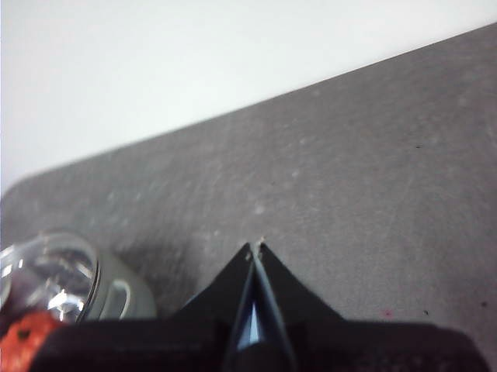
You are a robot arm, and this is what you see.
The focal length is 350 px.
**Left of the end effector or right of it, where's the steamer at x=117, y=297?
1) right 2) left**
2

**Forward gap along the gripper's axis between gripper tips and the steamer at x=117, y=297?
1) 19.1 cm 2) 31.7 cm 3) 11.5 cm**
1

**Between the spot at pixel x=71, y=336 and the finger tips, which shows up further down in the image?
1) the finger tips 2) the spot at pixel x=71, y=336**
2

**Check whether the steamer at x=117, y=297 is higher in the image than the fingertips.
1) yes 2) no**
2

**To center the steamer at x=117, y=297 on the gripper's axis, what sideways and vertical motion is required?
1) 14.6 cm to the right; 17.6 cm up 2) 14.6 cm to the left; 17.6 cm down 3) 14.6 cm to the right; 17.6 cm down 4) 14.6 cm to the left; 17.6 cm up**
2

